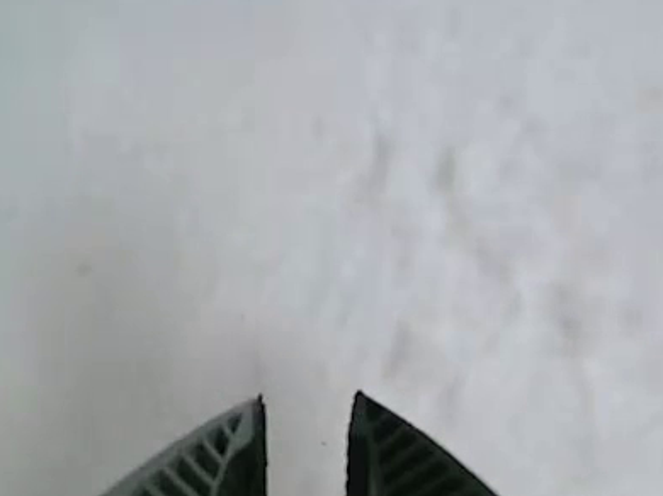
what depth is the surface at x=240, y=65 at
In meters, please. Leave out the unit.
0.206
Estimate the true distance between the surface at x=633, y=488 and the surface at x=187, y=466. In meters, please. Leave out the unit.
0.092
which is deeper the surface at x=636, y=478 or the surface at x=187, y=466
surface at x=636, y=478
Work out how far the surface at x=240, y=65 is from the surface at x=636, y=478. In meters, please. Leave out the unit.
0.136
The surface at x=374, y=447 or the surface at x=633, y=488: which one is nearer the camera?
surface at x=374, y=447
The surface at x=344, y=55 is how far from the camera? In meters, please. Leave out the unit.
0.200
